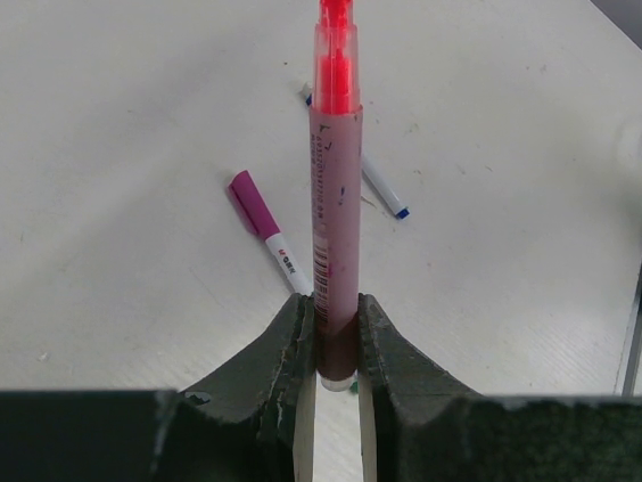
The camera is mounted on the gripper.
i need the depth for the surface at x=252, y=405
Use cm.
Depth: 7.0cm.

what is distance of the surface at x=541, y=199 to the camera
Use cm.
39.7cm, roughly.

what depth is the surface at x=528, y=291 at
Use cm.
I'd estimate 35.1cm.

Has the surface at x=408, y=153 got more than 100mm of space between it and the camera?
yes

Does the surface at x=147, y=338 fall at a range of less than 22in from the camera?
yes

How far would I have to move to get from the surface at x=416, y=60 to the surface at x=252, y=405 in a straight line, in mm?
My estimate is 384mm.

